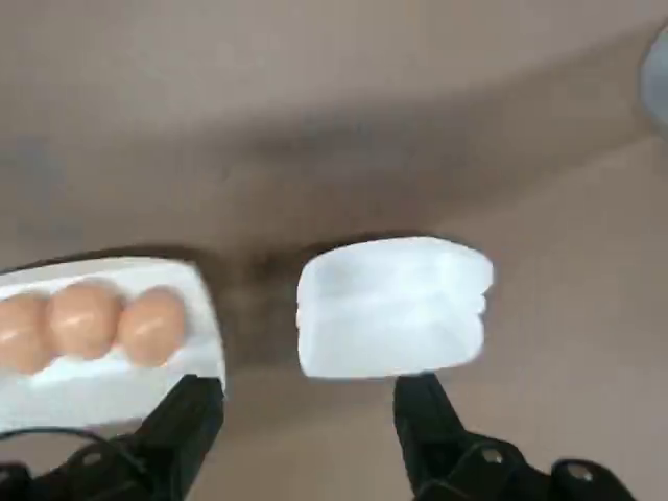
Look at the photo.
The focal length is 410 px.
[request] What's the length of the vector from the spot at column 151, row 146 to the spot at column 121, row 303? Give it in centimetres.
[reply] roughly 11.3 centimetres
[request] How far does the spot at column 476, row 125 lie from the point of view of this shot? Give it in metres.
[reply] Around 0.293 metres.
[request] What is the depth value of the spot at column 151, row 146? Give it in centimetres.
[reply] The camera is 26.4 centimetres from the spot at column 151, row 146.
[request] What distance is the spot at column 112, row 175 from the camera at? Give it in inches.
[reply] Roughly 10.5 inches from the viewpoint.
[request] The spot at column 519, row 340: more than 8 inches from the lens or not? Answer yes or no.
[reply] Yes.
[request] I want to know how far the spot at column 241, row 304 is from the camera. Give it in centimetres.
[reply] Depth: 31.4 centimetres.
